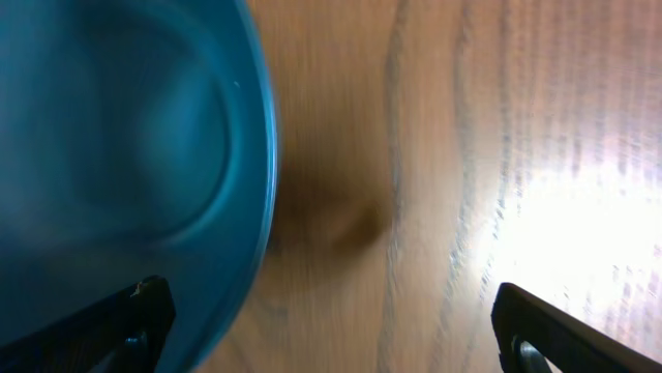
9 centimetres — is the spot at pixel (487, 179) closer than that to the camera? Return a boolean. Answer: False
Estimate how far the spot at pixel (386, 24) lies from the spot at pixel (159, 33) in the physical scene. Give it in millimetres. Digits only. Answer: 92
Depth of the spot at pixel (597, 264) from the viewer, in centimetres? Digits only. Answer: 13.6
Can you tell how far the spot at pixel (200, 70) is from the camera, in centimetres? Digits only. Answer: 13.7
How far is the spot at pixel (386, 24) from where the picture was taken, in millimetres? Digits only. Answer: 129
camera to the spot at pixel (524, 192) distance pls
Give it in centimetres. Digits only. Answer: 13.4
